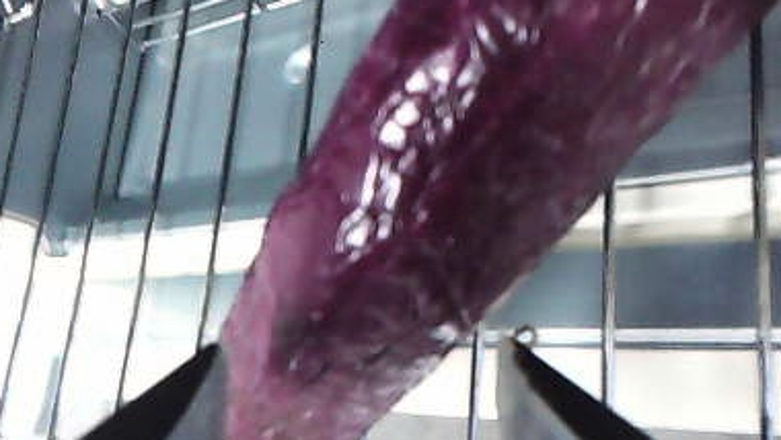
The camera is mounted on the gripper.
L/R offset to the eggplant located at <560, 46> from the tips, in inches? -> 0.9 in to the right
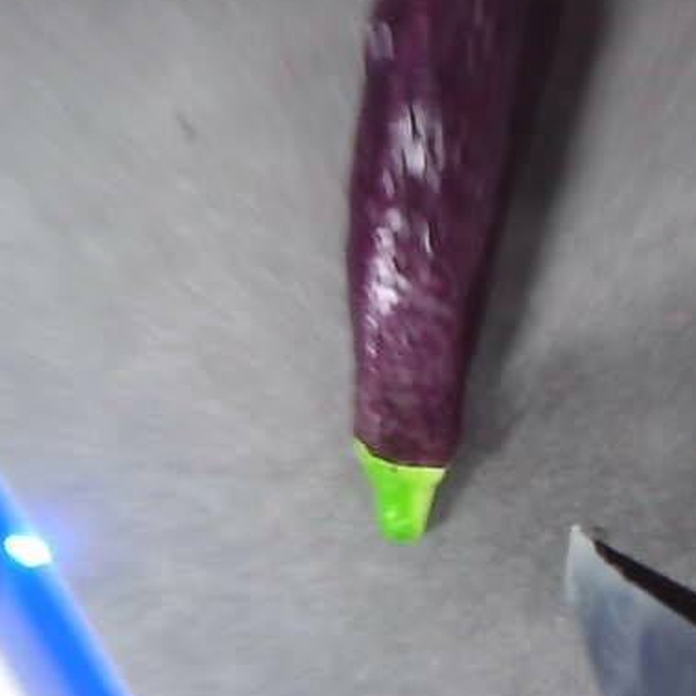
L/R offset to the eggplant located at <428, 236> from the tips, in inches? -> 1.2 in to the right
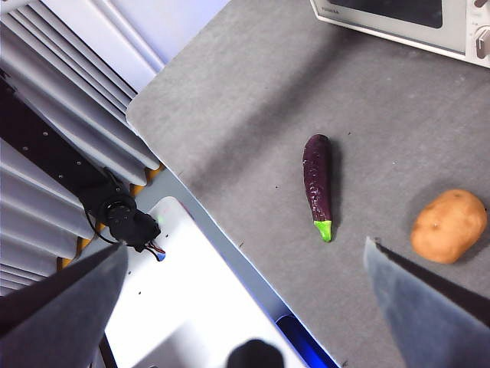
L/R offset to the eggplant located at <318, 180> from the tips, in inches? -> 3.8 in to the right
